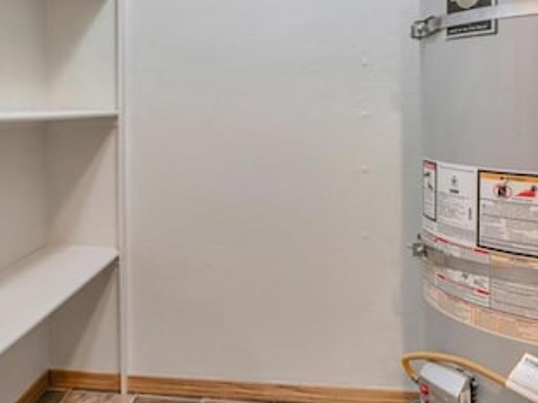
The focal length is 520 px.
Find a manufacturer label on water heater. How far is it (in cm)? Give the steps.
Pixel: (494, 241)
Edges: (466, 166), (518, 340)
Size in pixels = √((518 - 466)² + (340 - 166)²) = 182 px
True size ≈ 38.8 cm
Depth = focal length · true size / size in pixels = 520 · 38.8 / 182 = 110.9 cm
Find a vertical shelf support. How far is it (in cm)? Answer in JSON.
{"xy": [123, 150], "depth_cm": 173.8}
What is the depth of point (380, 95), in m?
1.66
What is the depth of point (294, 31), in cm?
168.8
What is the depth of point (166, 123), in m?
1.75
